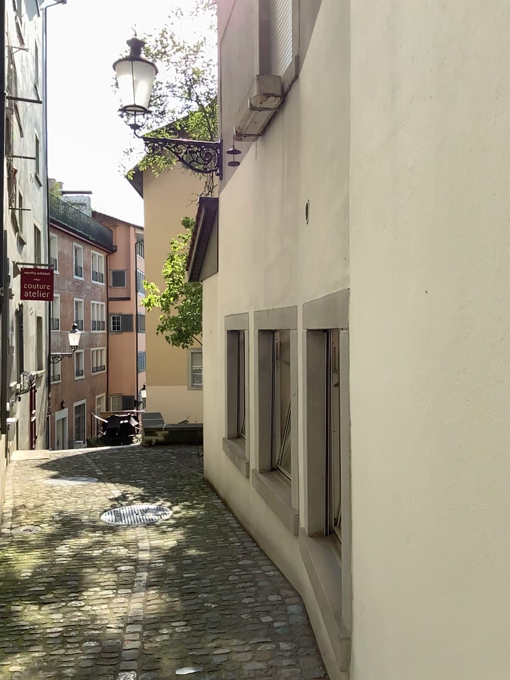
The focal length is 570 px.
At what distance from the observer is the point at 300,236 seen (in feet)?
10.9

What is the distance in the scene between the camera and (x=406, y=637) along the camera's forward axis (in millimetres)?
1458

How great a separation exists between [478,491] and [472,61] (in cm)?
79

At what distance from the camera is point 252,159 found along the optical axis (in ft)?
15.6

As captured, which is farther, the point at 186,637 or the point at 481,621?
the point at 186,637

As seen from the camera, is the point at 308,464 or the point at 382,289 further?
the point at 308,464

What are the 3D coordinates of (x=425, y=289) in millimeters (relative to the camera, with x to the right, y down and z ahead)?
(395, -113, 1324)

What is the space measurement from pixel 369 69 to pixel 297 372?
1.87 meters

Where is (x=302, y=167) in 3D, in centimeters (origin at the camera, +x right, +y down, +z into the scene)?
(27, -97, 324)

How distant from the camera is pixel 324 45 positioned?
265cm

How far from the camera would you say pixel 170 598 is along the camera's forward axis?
3.51 meters

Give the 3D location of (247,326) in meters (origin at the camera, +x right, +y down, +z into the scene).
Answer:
(-0.08, -0.10, 4.91)

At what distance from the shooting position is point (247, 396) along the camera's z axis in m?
4.93

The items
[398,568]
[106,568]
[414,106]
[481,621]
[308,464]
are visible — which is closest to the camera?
[481,621]

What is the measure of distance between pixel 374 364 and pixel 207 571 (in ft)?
9.07

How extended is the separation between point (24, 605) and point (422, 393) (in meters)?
3.10

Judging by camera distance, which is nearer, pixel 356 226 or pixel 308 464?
pixel 356 226

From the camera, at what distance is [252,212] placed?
4.72 m

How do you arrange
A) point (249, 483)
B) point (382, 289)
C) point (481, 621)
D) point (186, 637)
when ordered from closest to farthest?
point (481, 621) → point (382, 289) → point (186, 637) → point (249, 483)

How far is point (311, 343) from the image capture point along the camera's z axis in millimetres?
3285

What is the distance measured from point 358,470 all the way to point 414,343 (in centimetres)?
74

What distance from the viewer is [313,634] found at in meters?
2.94

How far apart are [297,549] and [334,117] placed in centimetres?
231
